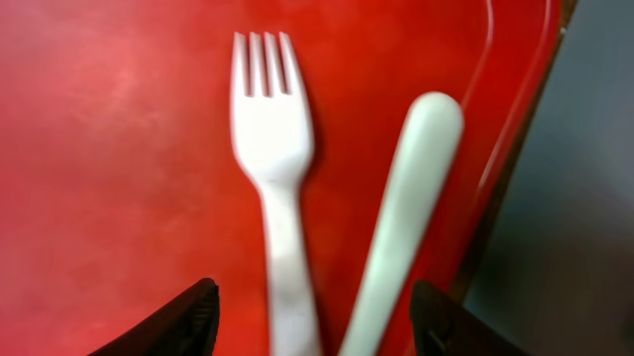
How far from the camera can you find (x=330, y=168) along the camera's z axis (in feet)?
0.403

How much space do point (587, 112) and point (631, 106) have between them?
0.011 metres

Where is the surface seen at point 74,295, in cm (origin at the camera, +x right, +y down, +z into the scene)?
(-9.0, 4.5, 12.0)

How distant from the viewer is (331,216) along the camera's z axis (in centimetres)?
12.5

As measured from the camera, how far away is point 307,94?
0.392ft

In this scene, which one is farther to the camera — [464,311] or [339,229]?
[339,229]

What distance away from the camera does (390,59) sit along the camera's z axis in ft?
0.395

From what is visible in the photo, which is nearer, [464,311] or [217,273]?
[464,311]

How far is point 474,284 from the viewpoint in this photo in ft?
0.404

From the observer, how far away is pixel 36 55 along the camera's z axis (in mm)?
110

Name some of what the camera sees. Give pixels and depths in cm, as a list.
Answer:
- white plastic fork [272,169]: 11.3 cm

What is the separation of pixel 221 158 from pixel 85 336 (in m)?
0.086

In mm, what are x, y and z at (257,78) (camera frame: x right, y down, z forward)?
(-20, -35, 113)

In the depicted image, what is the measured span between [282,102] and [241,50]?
0.025 meters

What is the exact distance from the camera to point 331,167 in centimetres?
12.3

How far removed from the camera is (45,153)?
114mm

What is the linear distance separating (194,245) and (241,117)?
5.2cm
